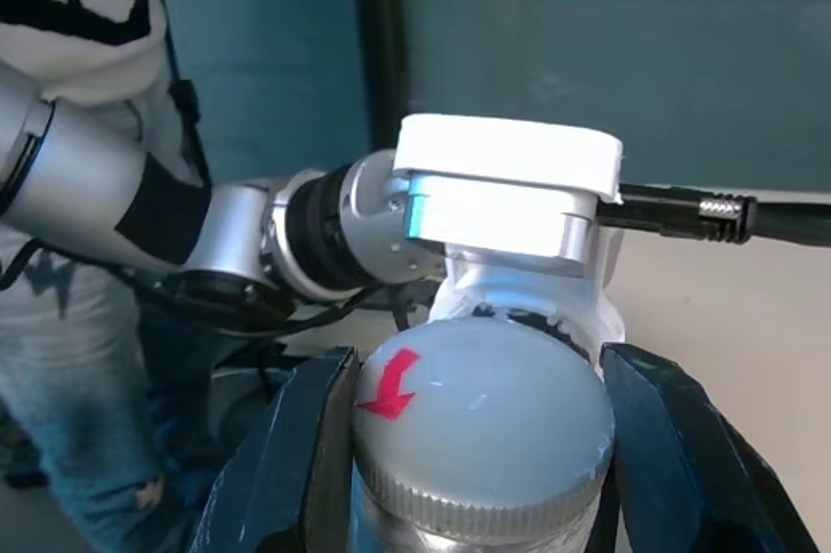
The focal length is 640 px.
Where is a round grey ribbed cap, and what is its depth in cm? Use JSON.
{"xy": [485, 425], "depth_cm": 11.8}
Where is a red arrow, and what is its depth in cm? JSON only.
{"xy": [389, 403], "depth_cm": 12.1}
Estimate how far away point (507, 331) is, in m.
0.135
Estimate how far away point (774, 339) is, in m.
0.491
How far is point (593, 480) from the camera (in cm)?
11.6
